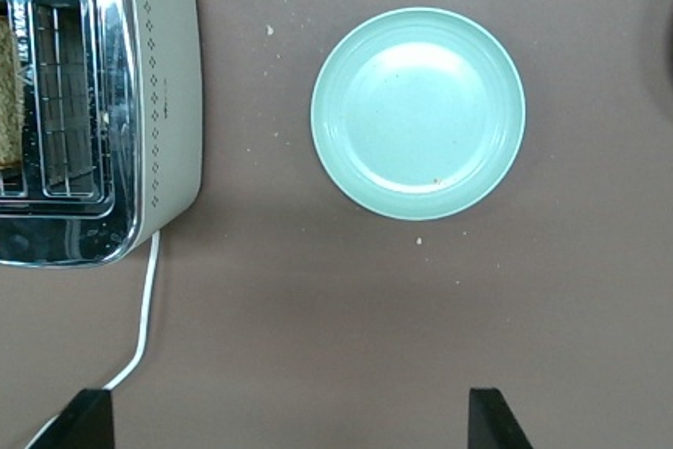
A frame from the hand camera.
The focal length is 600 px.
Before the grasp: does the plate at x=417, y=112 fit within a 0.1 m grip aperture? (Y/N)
N
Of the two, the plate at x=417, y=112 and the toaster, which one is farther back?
plate
